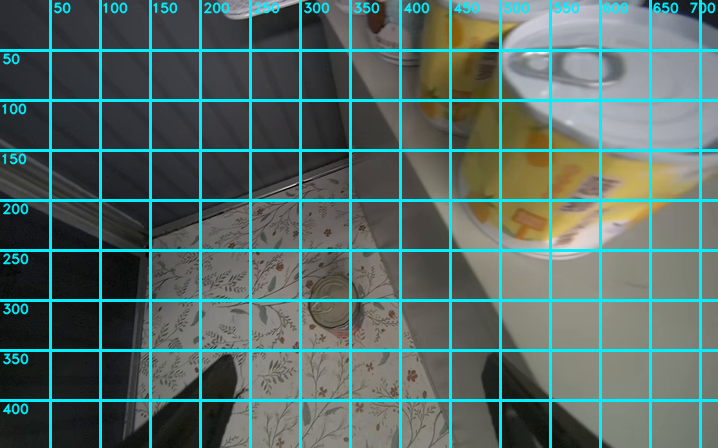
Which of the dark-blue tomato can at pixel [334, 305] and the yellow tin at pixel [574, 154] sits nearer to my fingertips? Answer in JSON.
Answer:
{"result": "yellow tin"}
